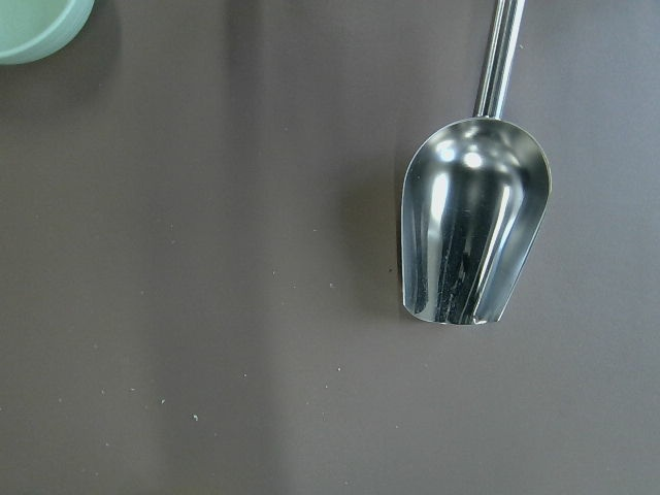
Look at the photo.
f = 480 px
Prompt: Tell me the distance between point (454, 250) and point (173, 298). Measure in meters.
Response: Looks like 0.208 m.

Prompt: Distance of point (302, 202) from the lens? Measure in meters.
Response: It's roughly 0.353 m from the lens.

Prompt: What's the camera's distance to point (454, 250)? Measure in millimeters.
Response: 336 mm or so.

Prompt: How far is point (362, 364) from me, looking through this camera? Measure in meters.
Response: About 0.357 m from the camera.

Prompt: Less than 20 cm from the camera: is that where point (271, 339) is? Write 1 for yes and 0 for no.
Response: 0

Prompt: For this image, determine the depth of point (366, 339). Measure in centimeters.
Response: 35.6 cm from the camera.

